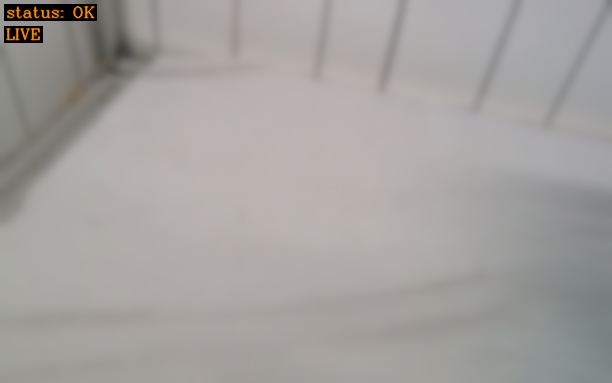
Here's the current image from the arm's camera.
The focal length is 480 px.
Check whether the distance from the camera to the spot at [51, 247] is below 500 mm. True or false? true
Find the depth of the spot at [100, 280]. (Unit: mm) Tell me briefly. Estimated at 222 mm.
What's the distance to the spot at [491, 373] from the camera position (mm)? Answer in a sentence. The camera is 220 mm from the spot at [491, 373].
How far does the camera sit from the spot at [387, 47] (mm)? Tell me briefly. 419 mm or so.
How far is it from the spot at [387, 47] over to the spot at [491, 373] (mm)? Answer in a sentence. That's roughly 270 mm.
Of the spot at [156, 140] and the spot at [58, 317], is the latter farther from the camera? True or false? false
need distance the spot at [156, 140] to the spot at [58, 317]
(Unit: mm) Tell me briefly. Approximately 143 mm.
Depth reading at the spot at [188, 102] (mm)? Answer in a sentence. Its depth is about 356 mm.
